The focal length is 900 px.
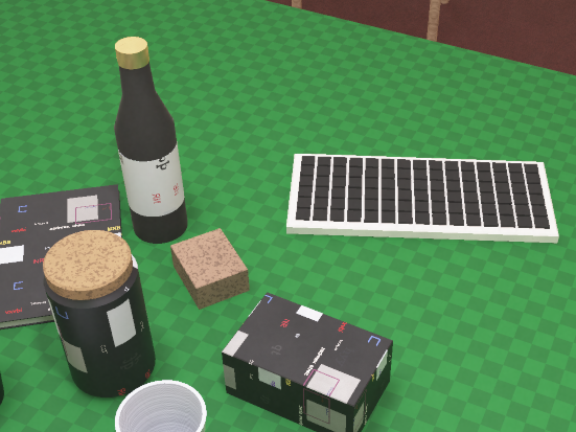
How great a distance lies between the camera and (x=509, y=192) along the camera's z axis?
3.347ft

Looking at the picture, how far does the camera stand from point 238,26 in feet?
4.367

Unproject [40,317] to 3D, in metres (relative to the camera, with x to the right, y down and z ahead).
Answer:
(-0.245, 0.101, 0.910)

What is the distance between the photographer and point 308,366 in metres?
0.785

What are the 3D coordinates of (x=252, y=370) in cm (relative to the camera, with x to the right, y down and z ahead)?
(-3.1, 13.7, 79.5)

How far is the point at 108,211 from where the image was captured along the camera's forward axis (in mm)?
1018

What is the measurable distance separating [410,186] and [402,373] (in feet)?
0.848

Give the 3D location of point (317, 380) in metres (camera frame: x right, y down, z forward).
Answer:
(0.025, 0.142, 0.773)

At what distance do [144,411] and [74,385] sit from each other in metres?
0.124

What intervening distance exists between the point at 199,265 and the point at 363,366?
0.738 ft

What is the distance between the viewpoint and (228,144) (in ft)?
3.683

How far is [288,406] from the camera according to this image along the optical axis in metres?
0.803

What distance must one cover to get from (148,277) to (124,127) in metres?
0.163

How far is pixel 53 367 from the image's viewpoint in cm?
87.2

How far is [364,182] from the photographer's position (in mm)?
1042

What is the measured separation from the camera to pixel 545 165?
3.543 feet
